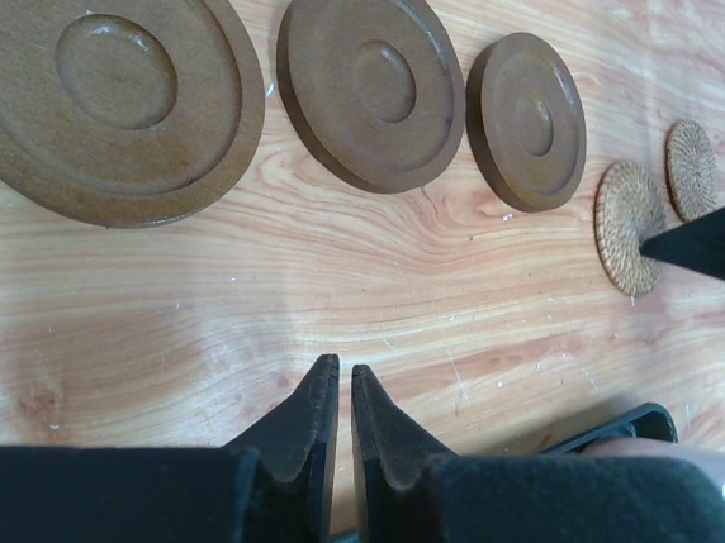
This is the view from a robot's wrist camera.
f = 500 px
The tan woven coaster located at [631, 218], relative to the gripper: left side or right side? Easy: right.
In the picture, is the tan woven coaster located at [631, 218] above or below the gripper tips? In the picture, the tan woven coaster located at [631, 218] is above the gripper tips.
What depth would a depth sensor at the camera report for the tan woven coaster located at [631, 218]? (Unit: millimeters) Close to 387 millimetres.
